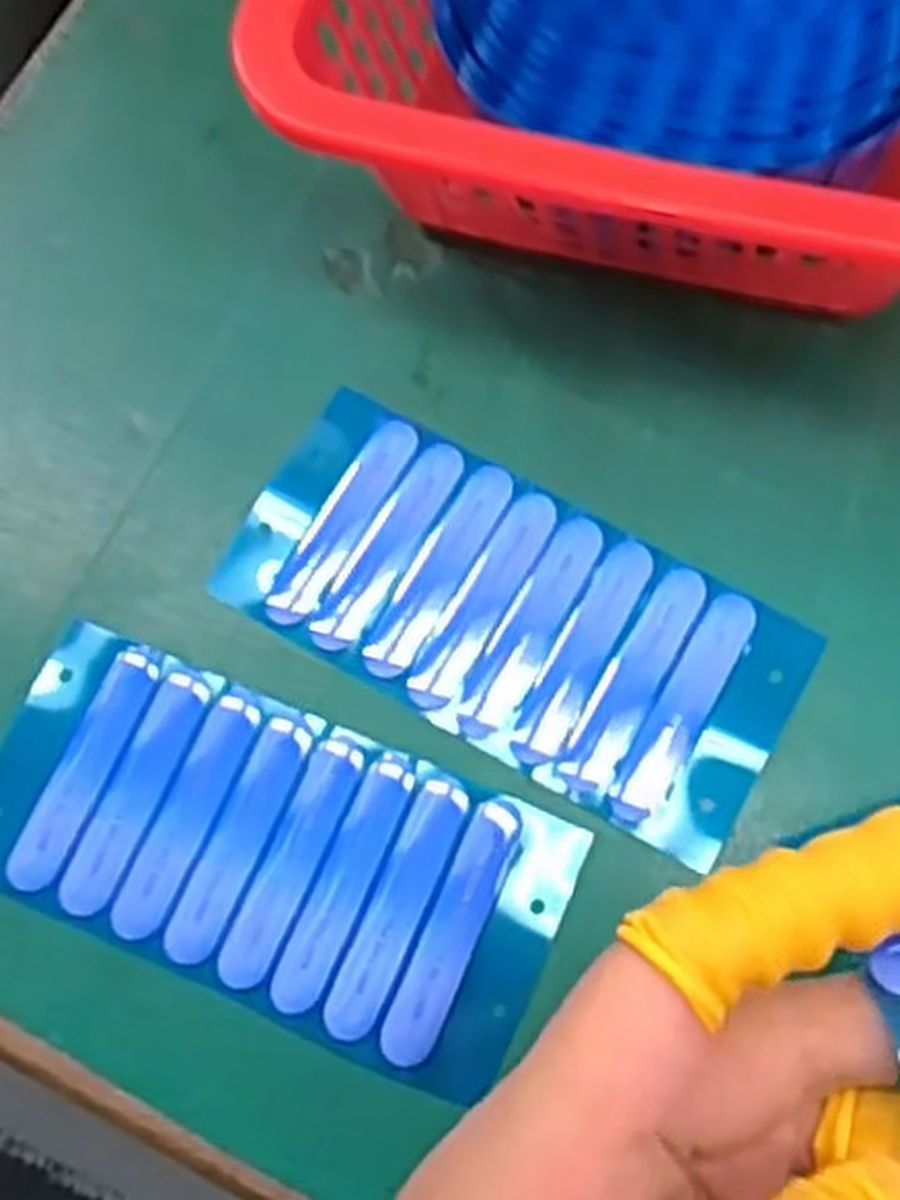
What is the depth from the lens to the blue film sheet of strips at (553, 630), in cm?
27.1
